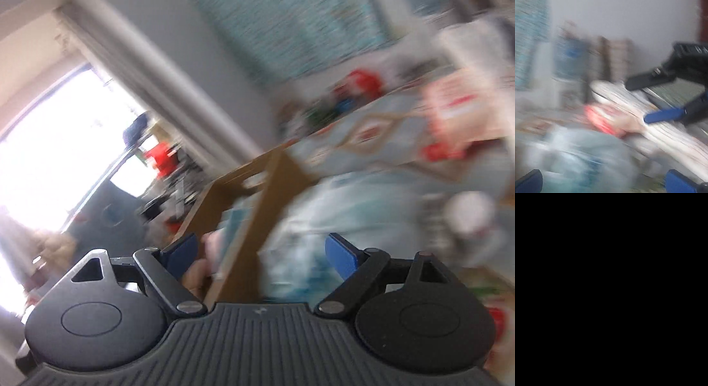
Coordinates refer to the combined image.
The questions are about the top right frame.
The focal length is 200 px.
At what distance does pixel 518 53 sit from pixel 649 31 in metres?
1.55

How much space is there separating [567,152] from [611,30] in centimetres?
201.8

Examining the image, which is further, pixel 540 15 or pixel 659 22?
pixel 659 22

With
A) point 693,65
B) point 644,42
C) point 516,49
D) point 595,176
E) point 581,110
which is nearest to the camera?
point 693,65

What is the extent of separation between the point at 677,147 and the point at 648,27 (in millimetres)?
2158

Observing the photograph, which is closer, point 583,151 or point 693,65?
point 693,65

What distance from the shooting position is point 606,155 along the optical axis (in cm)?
35.4

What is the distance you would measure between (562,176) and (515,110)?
6.009ft

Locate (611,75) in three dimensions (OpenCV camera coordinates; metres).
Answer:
(-0.004, -0.237, 2.203)

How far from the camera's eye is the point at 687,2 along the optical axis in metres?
2.64

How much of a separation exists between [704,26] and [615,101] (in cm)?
268.8

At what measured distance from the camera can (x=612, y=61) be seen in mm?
2158

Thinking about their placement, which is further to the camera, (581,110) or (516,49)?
(516,49)

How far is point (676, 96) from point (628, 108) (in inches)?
12.20

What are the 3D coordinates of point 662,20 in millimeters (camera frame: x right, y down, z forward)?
(665, -1020, 2473)

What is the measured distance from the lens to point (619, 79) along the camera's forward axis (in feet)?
7.21

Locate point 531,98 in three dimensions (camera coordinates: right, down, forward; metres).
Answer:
(-0.817, 0.007, 1.950)

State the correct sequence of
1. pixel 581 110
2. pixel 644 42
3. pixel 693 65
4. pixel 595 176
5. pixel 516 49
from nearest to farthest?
pixel 693 65 → pixel 595 176 → pixel 581 110 → pixel 516 49 → pixel 644 42

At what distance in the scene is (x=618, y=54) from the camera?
2133mm

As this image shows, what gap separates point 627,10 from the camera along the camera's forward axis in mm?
2191

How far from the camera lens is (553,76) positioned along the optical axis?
1.92 meters

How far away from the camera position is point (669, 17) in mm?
2521

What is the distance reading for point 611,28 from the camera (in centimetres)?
215.1
